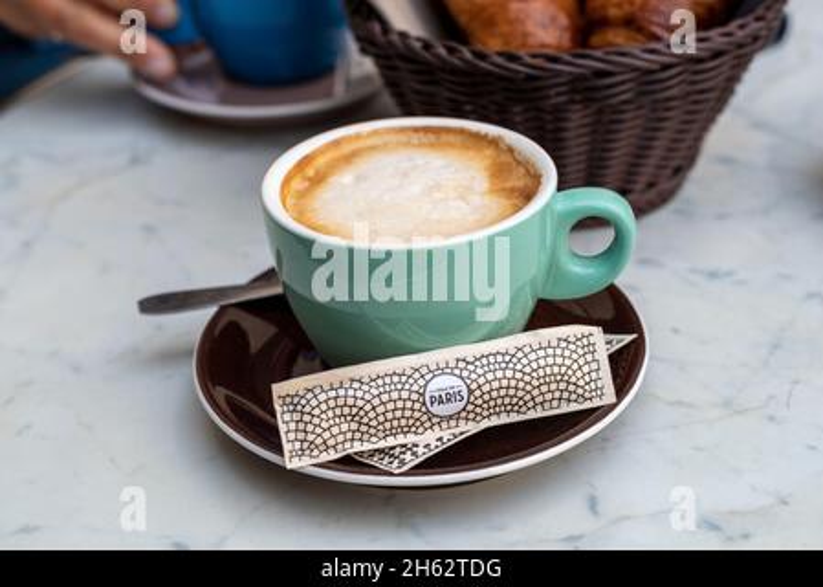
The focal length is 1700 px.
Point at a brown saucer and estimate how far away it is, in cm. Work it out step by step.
Position in the image: (477, 457)
Opposite edges: (195, 380), (631, 398)
Size in pixels = sqrt((631 - 195)**2 + (398 - 380)**2) = 436 px
Actual size ~ 14.6 cm
Depth = focal length * actual size / size in pixels = 1700 * 14.6 / 436 = 56.9 cm
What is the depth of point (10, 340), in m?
0.640
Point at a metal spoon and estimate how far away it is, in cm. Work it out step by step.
Position in the image: (209, 298)
Opposite edges: (138, 309), (281, 287)
Size in pixels = sqrt((281 - 138)**2 + (309 - 287)**2) = 145 px
Actual size ~ 5.3 cm
Depth = focal length * actual size / size in pixels = 1700 * 5.3 / 145 = 62.1 cm
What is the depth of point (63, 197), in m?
0.750
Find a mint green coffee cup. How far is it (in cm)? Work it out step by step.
Position in the image: (438, 272)
Opposite edges: (285, 283), (633, 239)
Size in pixels = sqrt((633 - 285)**2 + (283 - 239)**2) = 351 px
Actual size ~ 11.3 cm
Depth = focal length * actual size / size in pixels = 1700 * 11.3 / 351 = 54.7 cm
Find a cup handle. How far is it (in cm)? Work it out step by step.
Position in the image: (583, 266)
Opposite edges: (569, 298), (605, 189)
Size in pixels = sqrt((605 - 569)**2 + (298 - 189)**2) = 115 px
Actual size ~ 3.8 cm
Depth = focal length * actual size / size in pixels = 1700 * 3.8 / 115 = 56.2 cm
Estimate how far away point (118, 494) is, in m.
0.553
